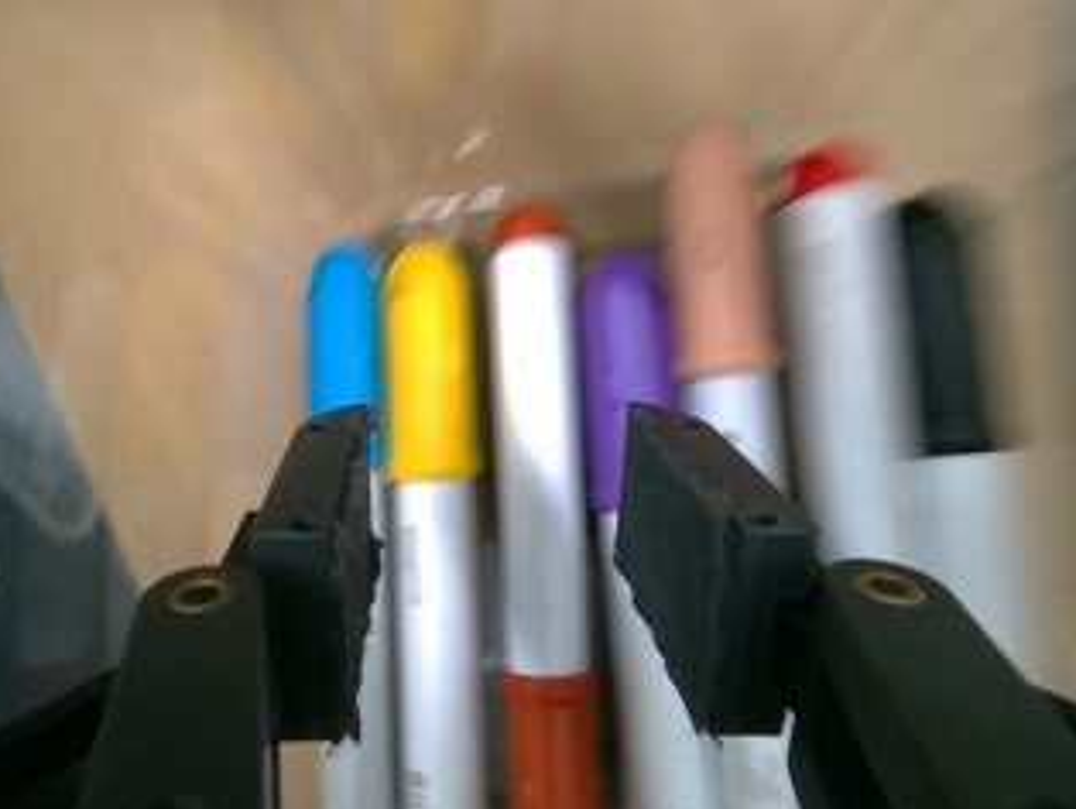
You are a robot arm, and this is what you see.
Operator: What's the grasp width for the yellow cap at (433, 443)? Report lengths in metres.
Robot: 0.016 m.
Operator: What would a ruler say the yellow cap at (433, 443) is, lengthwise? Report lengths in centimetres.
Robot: 4.6 cm.
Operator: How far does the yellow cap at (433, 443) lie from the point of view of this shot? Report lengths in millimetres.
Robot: 139 mm.
